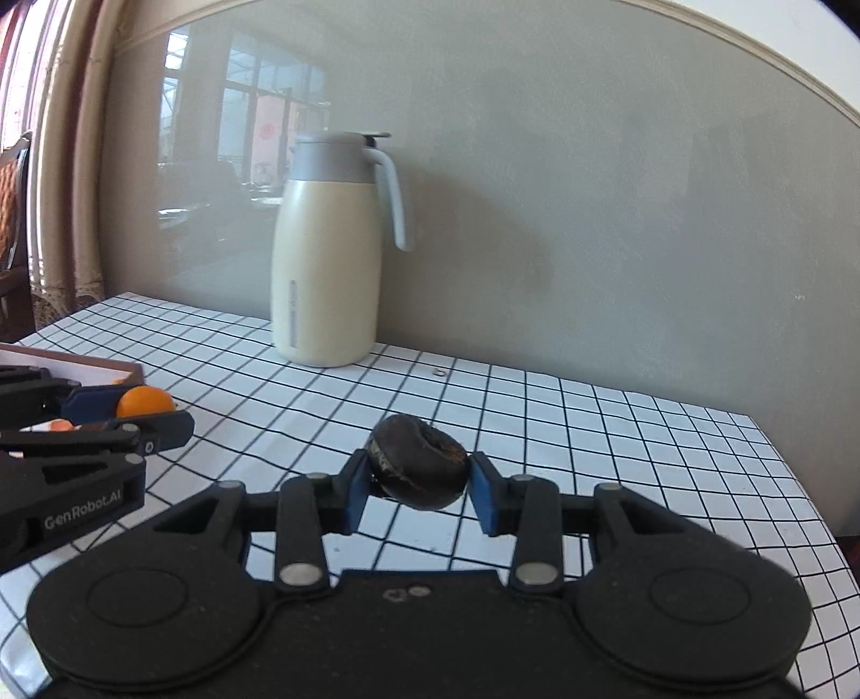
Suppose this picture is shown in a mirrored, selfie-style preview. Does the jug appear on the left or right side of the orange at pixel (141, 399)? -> left
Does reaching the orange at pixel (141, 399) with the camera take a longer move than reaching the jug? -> no
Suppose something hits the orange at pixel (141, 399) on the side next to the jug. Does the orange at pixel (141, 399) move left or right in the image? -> left
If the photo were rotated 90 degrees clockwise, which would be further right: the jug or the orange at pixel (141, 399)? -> the jug
